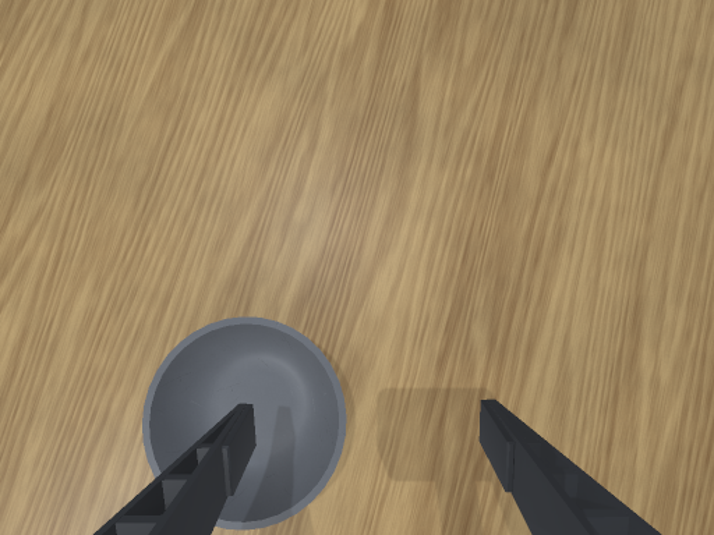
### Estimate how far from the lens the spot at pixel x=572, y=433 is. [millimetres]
159 millimeters

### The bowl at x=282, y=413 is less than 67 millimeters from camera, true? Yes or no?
No

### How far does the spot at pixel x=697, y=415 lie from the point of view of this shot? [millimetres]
159 millimeters

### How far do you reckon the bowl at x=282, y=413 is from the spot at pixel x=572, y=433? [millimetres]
133 millimeters

